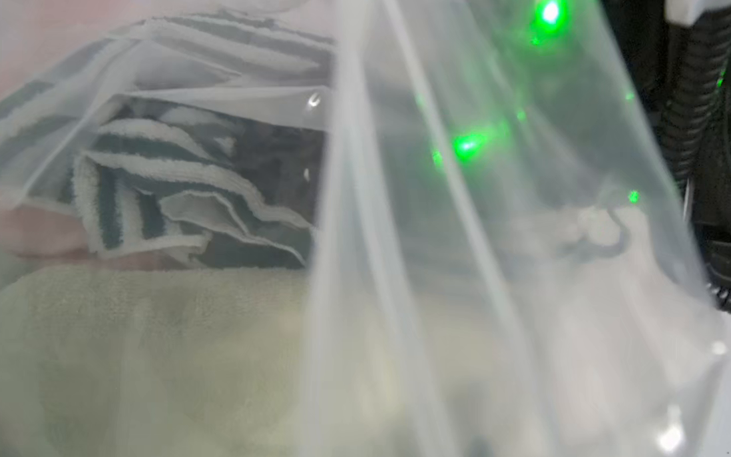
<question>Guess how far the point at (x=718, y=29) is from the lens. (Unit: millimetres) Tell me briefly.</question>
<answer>About 78 mm.</answer>
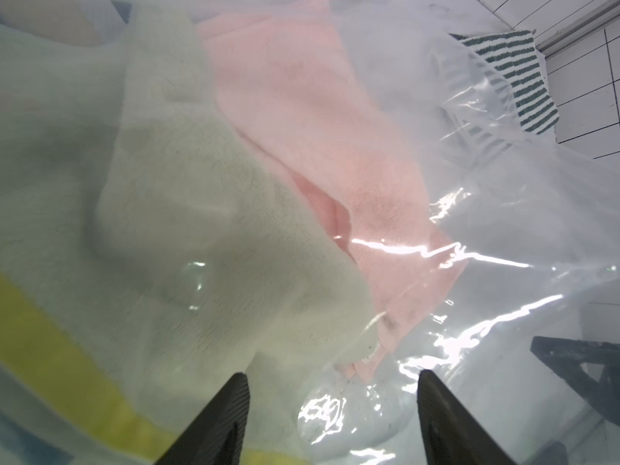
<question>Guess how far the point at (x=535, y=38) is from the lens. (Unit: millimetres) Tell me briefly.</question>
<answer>About 566 mm.</answer>
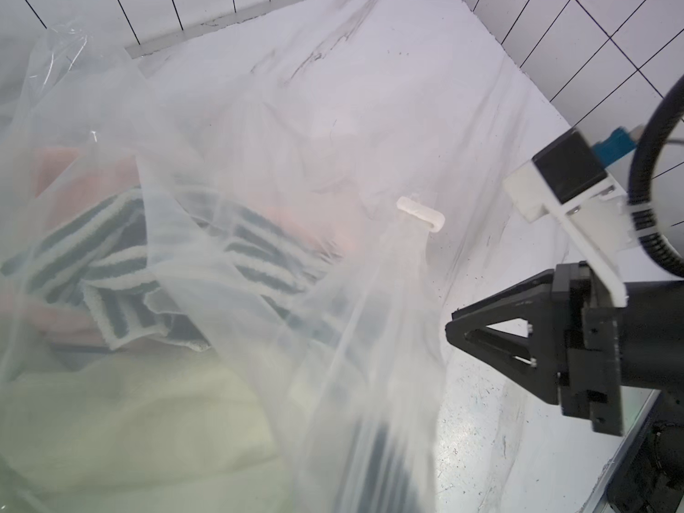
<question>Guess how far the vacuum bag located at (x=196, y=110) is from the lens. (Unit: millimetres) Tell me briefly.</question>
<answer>About 372 mm.</answer>
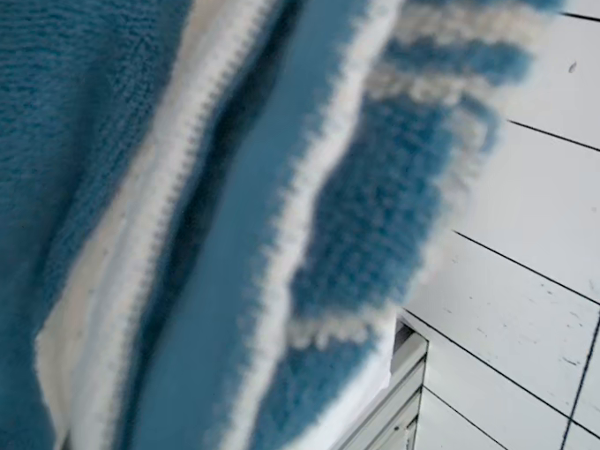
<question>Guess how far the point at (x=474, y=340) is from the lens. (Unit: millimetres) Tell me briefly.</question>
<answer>About 461 mm.</answer>
